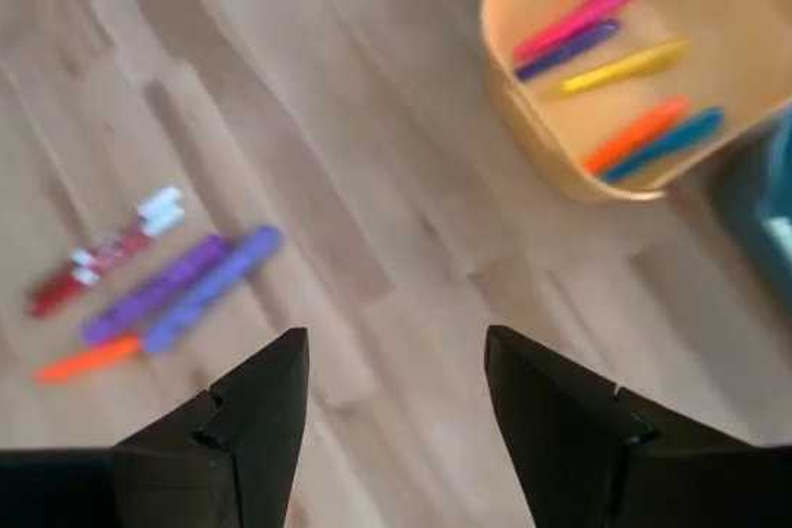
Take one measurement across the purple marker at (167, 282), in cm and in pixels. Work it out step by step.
True span ≈ 12.3 cm
Edges: (85, 341), (227, 240)
Span in the image = √((227 − 85)² + (341 − 240)²) = 174 px
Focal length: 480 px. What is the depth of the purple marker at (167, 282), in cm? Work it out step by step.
Depth = focal length × true span ÷ span in the image = 480 × 12.3 ÷ 174 = 33.9 cm
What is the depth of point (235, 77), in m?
0.35
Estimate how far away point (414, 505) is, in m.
0.31
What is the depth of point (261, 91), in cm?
34.9
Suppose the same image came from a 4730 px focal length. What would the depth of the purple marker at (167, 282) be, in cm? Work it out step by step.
Depth = focal length × true span ÷ span in the image = 4730 × 12.3 ÷ 174 = 334.4 cm
